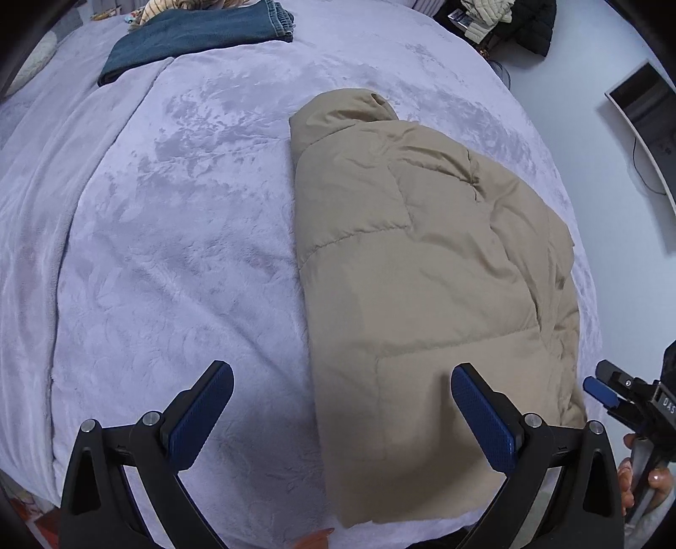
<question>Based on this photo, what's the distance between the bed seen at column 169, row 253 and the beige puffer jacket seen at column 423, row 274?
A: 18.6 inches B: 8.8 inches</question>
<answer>B</answer>
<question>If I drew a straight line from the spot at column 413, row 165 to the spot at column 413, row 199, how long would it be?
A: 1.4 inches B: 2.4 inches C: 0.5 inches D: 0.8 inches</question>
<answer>A</answer>
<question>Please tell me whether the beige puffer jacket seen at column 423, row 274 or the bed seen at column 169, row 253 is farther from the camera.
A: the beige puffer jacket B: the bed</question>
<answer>B</answer>
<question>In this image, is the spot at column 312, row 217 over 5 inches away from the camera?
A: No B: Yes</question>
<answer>B</answer>
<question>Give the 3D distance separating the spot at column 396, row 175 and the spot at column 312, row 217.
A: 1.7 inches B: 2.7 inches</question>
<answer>B</answer>
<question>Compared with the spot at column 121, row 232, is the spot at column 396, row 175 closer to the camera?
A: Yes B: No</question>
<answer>A</answer>
